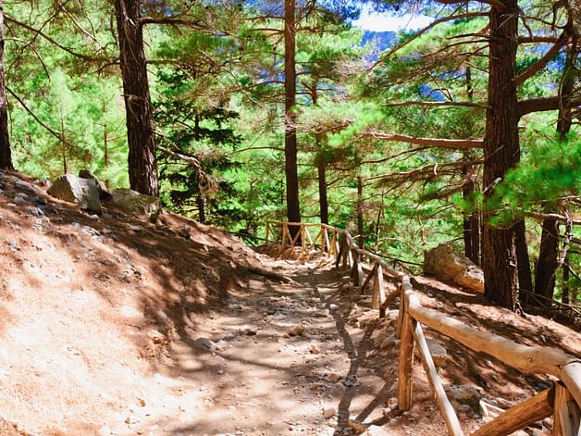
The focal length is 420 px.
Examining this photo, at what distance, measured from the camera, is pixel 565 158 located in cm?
403

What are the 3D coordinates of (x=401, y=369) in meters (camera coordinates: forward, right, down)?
(3.37, 0.89, 1.21)

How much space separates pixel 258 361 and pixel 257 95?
10260 millimetres

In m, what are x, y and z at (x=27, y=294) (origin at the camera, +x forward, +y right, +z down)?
(3.85, -2.42, 0.71)

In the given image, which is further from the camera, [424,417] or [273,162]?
[273,162]

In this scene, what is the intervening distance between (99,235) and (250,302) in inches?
99.7

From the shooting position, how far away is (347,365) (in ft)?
14.8

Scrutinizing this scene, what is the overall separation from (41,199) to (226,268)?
321 centimetres

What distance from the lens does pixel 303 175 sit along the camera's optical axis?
18228 mm

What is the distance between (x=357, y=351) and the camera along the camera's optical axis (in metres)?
4.87

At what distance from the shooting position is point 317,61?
44.2 feet

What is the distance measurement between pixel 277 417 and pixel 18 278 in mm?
2724

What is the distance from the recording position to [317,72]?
13951 millimetres

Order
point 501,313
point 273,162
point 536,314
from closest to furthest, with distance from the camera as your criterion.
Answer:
point 501,313
point 536,314
point 273,162

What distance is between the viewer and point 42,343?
3454 millimetres

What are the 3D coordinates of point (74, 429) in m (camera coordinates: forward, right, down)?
(2.92, -1.50, 1.47)

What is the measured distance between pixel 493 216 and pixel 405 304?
2733 mm

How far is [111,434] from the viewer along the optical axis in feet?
9.84

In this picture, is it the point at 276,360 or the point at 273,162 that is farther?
the point at 273,162

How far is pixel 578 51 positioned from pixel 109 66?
8.52 meters

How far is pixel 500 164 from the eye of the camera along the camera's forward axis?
7295 mm

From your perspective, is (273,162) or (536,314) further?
(273,162)

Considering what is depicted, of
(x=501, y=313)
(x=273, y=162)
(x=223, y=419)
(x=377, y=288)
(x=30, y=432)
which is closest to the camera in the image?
(x=30, y=432)
